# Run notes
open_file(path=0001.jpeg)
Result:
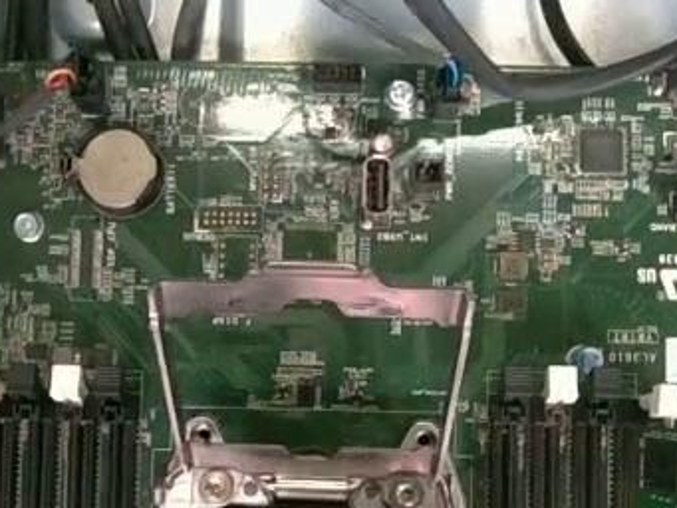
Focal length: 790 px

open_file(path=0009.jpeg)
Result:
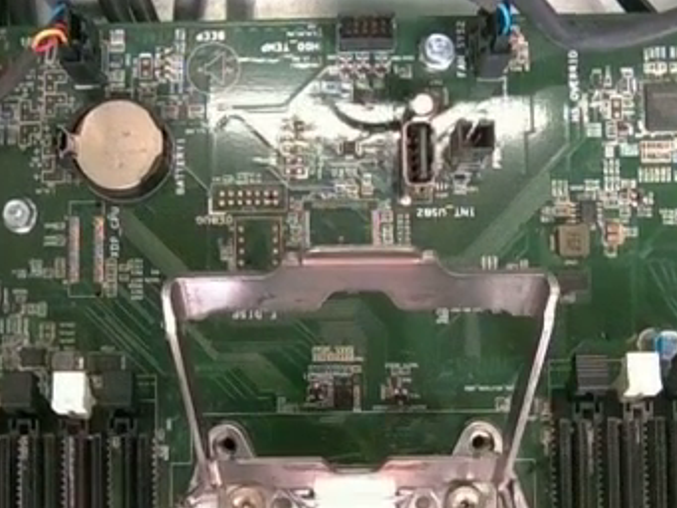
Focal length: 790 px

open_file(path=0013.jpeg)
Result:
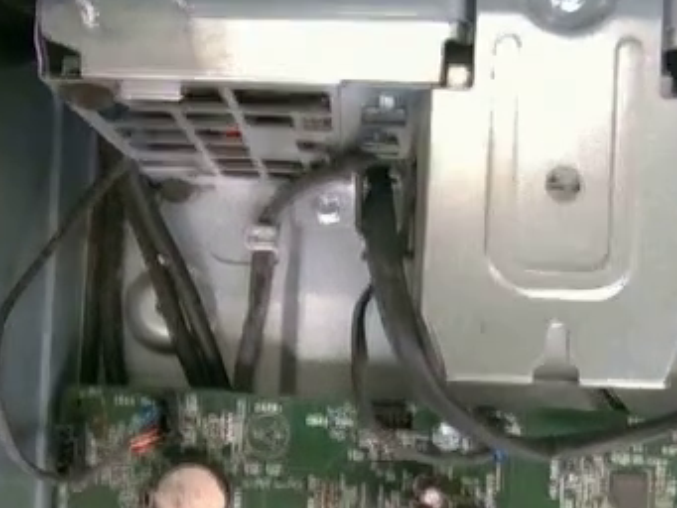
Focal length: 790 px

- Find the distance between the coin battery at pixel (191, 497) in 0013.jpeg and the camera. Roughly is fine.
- Around 21 cm.
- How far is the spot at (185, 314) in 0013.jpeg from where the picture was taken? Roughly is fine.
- Around 23 cm.
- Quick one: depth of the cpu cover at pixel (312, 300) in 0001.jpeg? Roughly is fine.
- Around 20 cm.
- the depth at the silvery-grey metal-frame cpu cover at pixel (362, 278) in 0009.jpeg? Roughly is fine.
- Around 18 cm.
